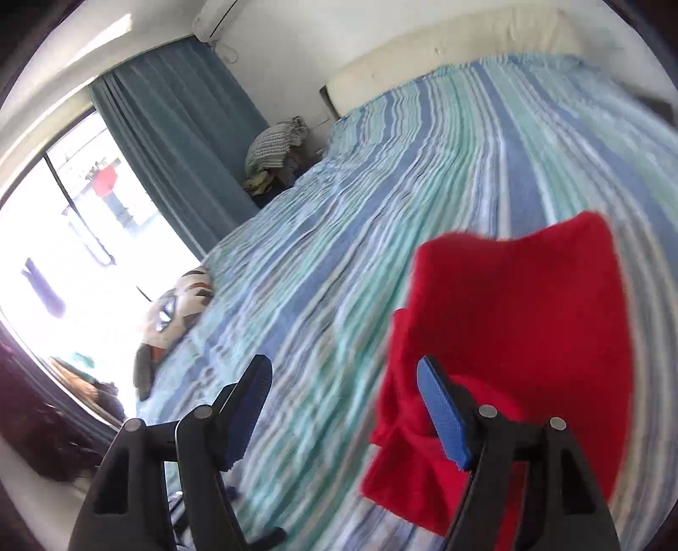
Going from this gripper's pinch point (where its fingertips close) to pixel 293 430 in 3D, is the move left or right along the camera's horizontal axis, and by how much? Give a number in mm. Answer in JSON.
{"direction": "left", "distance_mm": 50}

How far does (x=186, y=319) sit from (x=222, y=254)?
40.2 centimetres

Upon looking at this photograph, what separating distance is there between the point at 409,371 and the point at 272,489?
17.5cm

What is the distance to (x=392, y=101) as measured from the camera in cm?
108.3

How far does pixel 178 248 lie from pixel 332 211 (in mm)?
1703

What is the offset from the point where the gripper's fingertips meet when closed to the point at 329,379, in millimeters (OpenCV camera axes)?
(-15, 53, 132)

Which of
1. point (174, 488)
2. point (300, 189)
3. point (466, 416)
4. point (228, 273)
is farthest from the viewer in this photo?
point (300, 189)

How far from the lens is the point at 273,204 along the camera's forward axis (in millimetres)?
1189

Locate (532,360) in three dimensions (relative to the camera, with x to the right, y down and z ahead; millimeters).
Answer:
(133, 47, 144)

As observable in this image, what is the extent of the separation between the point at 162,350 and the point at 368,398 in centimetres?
64.0

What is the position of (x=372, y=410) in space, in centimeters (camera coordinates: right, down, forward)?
(2.6, 10.1, 21.0)

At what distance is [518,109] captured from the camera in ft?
1.85

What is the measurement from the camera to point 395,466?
0.15m

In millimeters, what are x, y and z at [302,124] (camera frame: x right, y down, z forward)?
(-329, -1407, 1844)

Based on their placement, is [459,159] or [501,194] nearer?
[501,194]

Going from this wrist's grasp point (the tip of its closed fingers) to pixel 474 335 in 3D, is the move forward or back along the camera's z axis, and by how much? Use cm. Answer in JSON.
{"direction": "forward", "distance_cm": 5.3}

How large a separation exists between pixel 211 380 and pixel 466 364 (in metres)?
0.39

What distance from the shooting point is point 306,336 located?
33.0 centimetres

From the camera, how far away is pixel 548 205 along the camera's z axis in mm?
241

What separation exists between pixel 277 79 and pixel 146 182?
1320mm

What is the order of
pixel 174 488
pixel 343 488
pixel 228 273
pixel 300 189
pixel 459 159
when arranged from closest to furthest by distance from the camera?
pixel 343 488
pixel 174 488
pixel 459 159
pixel 228 273
pixel 300 189

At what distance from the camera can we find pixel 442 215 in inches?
14.18

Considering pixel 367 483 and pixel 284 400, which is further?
pixel 284 400

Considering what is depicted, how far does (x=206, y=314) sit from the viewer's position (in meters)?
0.59

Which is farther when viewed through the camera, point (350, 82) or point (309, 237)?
point (350, 82)

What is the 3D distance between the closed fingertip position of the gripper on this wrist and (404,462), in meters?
0.09

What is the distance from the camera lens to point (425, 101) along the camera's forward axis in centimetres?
91.8
